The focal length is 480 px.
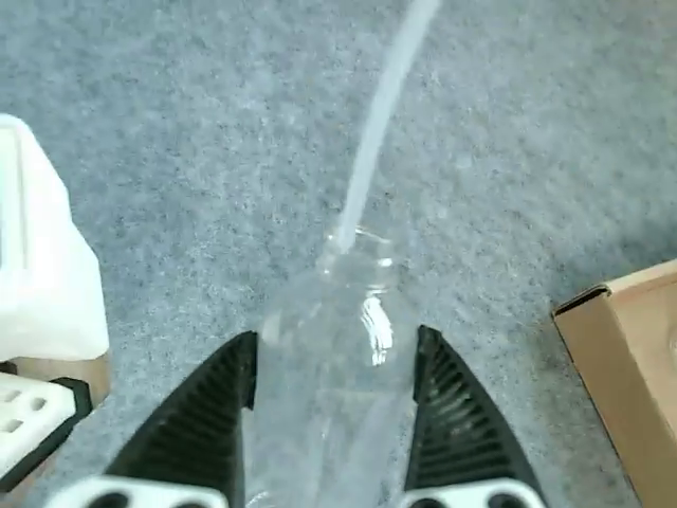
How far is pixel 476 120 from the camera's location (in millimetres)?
286

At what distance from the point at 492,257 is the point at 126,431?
18.5 centimetres

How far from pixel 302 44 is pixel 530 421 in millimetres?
237

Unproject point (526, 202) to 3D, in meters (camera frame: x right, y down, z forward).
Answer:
(0.099, -0.029, 0.269)

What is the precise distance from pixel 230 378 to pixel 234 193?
0.142m

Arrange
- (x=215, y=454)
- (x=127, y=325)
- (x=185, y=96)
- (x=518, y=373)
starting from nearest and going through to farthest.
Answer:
(x=215, y=454) < (x=127, y=325) < (x=518, y=373) < (x=185, y=96)

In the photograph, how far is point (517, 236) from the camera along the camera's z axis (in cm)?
25.8

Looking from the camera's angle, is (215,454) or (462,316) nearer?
(215,454)

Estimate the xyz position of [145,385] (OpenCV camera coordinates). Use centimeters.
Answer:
(-8.2, 5.2, 19.1)

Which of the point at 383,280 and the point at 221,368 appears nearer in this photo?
the point at 221,368

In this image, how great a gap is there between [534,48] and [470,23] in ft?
0.154

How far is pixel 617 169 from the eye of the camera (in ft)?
0.963

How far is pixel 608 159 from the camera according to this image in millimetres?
296

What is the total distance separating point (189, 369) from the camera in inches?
7.74

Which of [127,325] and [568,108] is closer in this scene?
[127,325]

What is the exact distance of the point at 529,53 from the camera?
320mm

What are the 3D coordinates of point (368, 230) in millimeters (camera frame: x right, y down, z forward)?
(9, -12, 238)

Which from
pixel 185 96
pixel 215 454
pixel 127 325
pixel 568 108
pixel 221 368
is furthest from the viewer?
pixel 568 108

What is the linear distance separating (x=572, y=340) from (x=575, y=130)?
141mm

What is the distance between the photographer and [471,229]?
0.254 m

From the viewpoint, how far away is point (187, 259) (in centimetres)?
21.5

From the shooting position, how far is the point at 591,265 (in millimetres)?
261

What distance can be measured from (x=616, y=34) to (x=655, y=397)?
278mm
